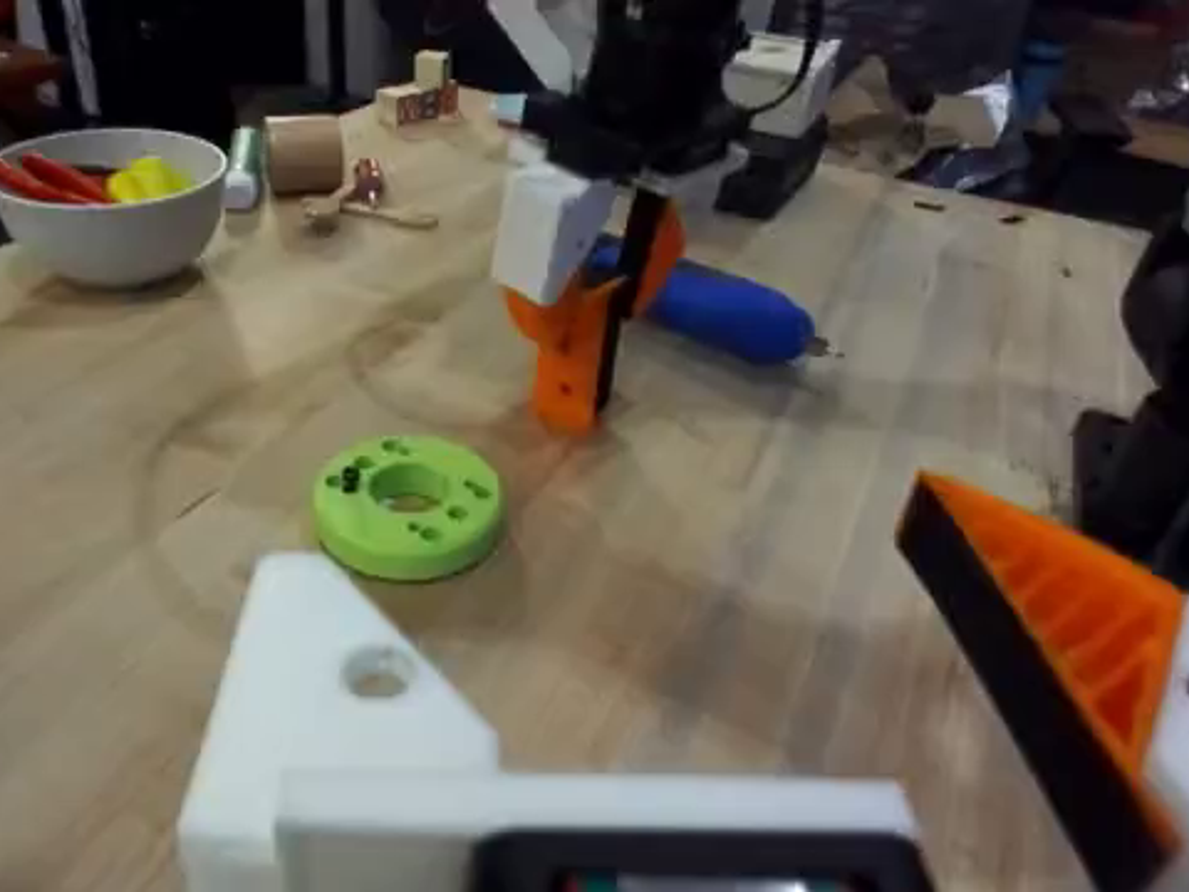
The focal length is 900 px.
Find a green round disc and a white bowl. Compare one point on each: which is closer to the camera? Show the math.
Green round disc: pixel (407, 494), depth ≈ 44.3 cm
White bowl: pixel (115, 246), depth ≈ 55.8 cm
Depths: 44.3 < 55.8
Closer: green round disc
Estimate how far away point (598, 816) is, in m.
0.10
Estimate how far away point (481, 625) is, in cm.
38.4
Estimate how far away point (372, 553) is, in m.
0.39
